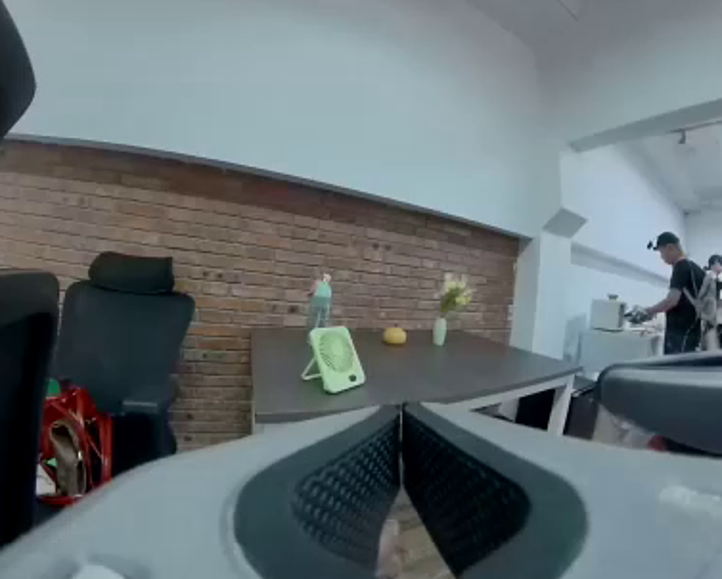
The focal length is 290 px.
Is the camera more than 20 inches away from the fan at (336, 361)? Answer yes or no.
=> Yes.
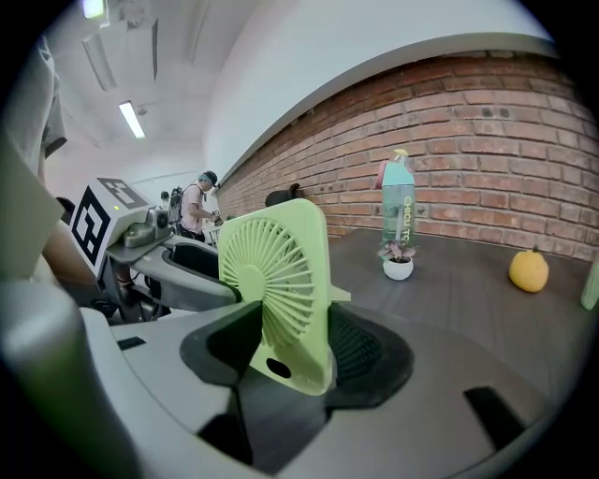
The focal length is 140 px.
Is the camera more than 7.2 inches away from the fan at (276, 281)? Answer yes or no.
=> No.
